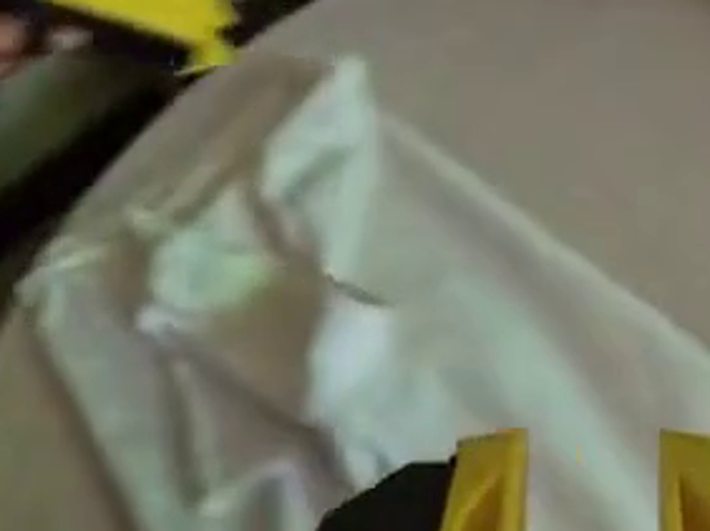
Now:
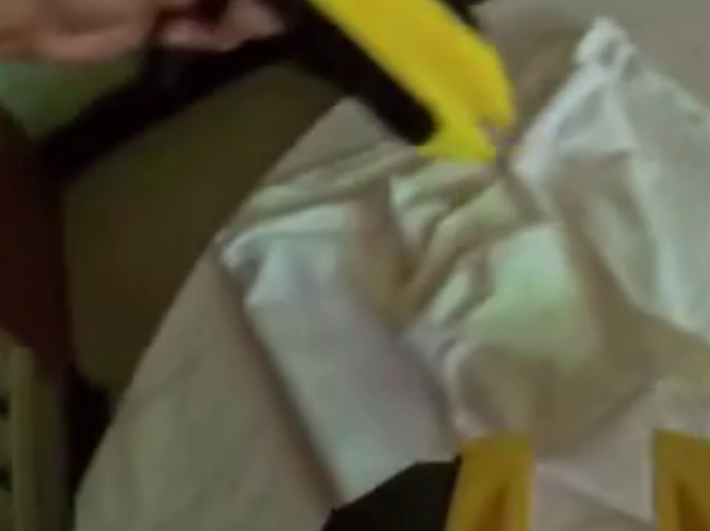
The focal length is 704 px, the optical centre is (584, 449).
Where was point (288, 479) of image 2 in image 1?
[63, 450]
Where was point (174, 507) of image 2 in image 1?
out of view
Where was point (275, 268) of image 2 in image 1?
[57, 297]
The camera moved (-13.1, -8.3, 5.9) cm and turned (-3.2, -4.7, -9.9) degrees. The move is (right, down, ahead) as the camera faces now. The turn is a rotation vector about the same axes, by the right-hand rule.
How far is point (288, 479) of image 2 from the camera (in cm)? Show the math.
In image 1: (63, 450)
Lens distortion: too large to triangulate
Depth by eye ≈ 30.8 cm
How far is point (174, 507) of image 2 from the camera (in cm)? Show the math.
In image 1: out of view, so can't triangulate
Depth by eye ≈ 31.1 cm
